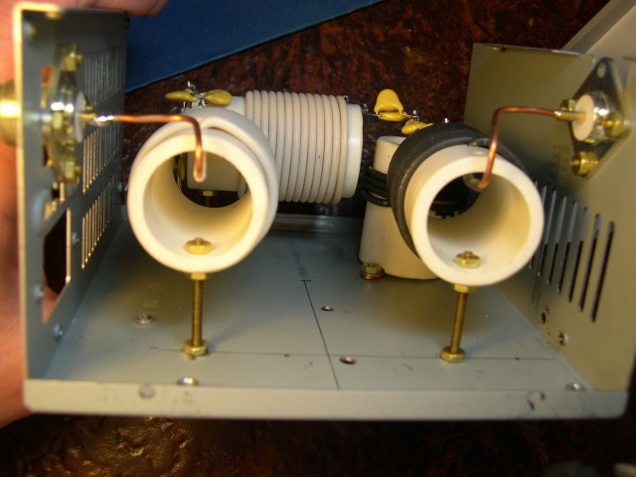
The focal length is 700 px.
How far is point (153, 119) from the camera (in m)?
0.161
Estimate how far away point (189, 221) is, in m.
0.178
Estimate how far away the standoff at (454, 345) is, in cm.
19.3
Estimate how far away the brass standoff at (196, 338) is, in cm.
18.2
